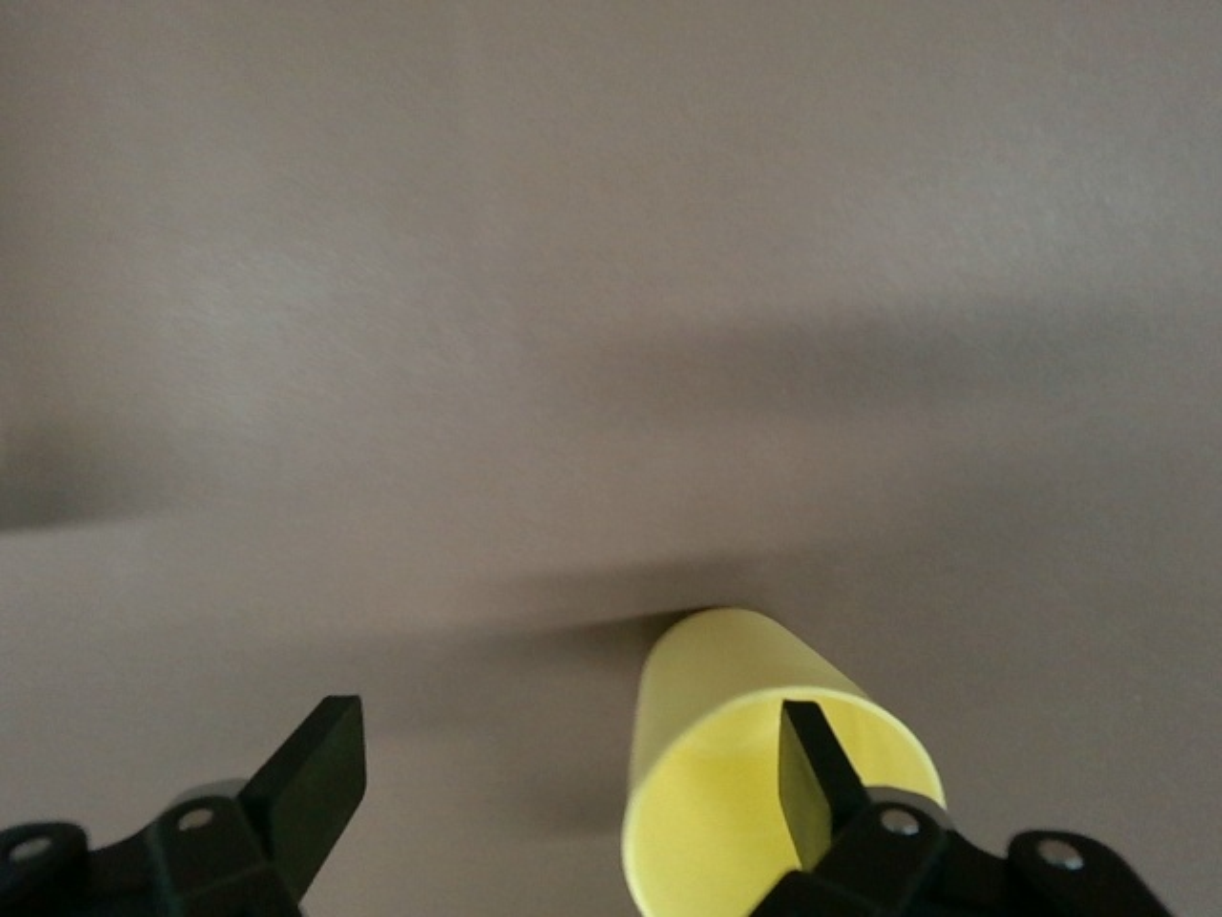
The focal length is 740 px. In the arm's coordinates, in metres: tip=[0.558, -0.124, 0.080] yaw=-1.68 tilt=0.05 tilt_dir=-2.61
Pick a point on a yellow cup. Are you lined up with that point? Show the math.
Yellow cup: at (680, 784)
Spot straight below the gripper: (579, 622)
Error right in the picture ≈ 0.031 m
Error up in the picture ≈ -0.046 m
Picture right, in the arm's axes = (cos(yaw), sin(yaw)) = (cos(-1.68), sin(-1.68)) = (-0.109, -0.994)
Picture up, in the arm's axes = (-sin(yaw), cos(yaw)) = (0.994, -0.109)
Move = error right × picture right + error up × picture up = 0.031 × (-0.109, -0.994) + (-0.046) × (0.994, -0.109) = (-0.049, -0.026) m
New position = tip + move = (0.558, -0.124) + (-0.049, -0.026) = (0.509, -0.150) m
Length of the move = √((-0.049)² + (-0.026)²) = 0.055 m
Lined up (within 0.02 m)? 0.055 ≥ 0.02, so no
